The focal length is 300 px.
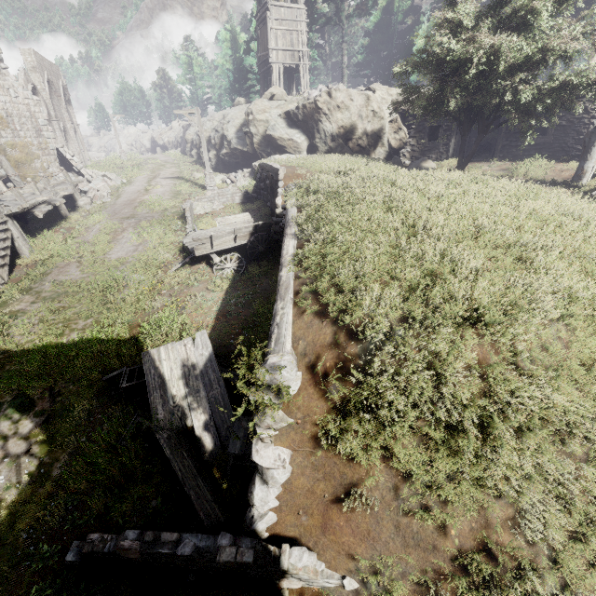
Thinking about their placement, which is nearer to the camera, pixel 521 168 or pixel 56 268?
pixel 56 268

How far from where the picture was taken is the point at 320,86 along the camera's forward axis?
21.3 meters

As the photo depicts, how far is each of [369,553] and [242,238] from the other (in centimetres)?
964

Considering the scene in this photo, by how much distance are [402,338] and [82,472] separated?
18.7ft

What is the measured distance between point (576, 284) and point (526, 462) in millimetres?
1997

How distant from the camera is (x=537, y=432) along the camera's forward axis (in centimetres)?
301

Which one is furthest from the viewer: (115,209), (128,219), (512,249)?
(115,209)

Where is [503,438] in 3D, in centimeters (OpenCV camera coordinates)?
(212, 145, 308)

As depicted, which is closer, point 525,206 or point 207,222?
point 525,206

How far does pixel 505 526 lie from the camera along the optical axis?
313 centimetres

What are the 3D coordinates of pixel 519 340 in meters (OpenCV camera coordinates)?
(2.35, 0.45, 3.16)

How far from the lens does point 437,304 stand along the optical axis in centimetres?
339

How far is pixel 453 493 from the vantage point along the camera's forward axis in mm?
3188

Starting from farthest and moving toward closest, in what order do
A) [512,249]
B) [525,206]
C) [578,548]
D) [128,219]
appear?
[128,219], [525,206], [512,249], [578,548]

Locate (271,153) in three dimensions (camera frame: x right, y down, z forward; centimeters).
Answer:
(-187, -1020, 2098)

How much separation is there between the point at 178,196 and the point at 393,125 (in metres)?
15.9

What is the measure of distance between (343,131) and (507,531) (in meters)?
20.5

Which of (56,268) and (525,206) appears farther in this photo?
(56,268)

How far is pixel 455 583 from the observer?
3262mm

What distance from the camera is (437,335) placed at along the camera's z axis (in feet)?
10.5

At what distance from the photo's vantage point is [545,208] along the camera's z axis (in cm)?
484

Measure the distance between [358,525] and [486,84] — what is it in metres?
14.5

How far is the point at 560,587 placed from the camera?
10.2 feet
